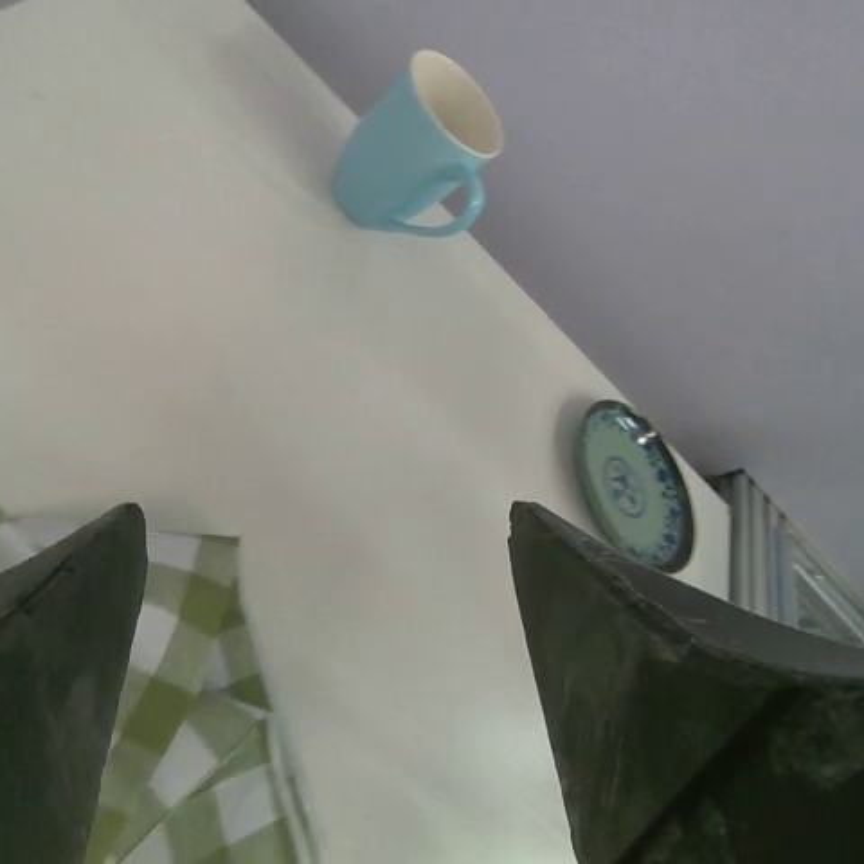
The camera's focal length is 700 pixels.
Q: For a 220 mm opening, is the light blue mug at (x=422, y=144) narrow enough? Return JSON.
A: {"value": true}
